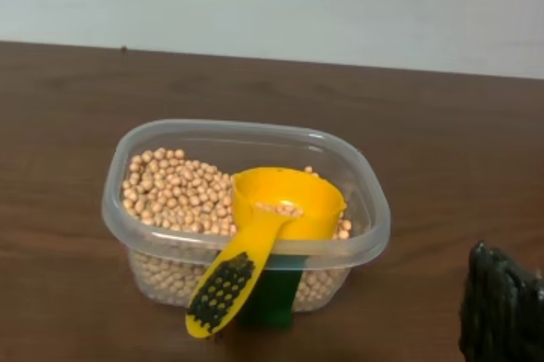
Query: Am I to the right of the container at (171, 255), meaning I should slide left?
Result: Yes
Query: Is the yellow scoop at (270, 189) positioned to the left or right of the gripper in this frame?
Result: Right
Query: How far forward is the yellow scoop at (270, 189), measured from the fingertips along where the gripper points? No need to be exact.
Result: 20 centimetres
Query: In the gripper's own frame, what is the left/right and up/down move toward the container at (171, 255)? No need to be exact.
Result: Left: 2 centimetres, down: 8 centimetres
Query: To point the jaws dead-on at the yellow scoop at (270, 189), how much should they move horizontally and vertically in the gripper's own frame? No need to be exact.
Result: Right: 4 centimetres, down: 9 centimetres
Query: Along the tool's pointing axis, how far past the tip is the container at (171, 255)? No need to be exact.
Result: 12 centimetres
